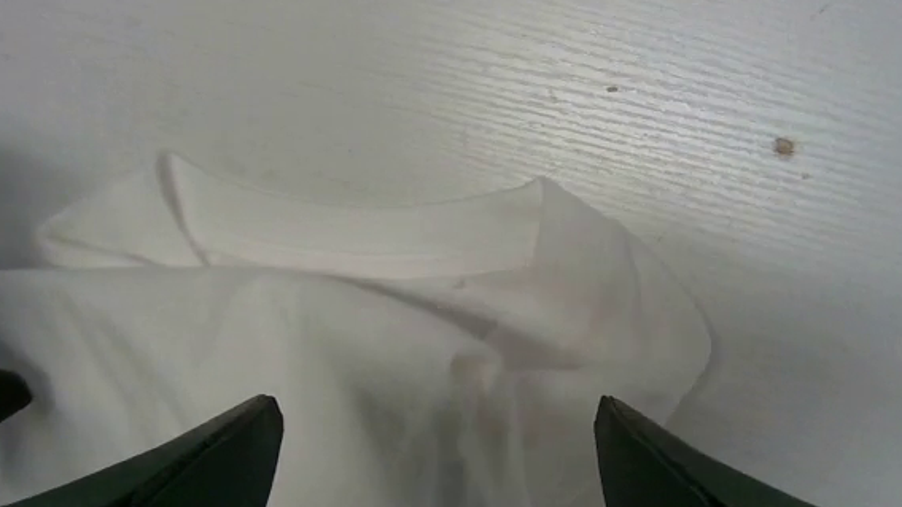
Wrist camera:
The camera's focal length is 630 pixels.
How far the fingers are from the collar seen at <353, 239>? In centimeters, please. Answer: That's about 11.1 centimeters.
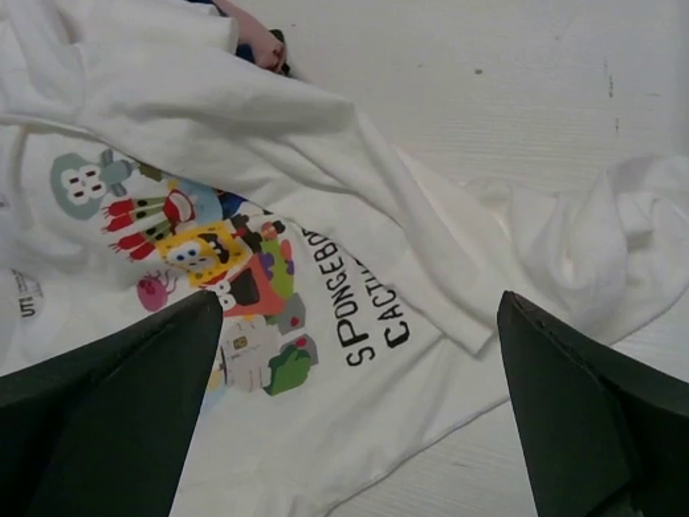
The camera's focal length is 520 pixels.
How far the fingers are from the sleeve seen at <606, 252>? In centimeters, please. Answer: That's about 23.0 centimeters.
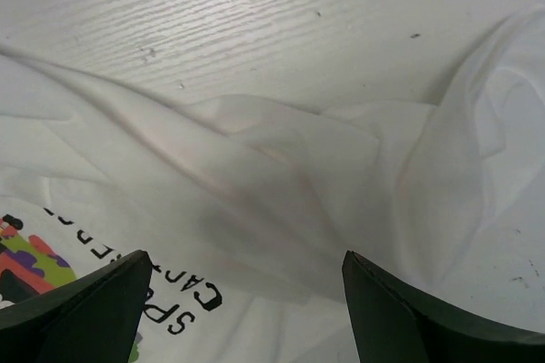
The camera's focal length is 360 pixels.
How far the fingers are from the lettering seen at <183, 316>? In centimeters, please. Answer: That's about 13.7 centimeters.
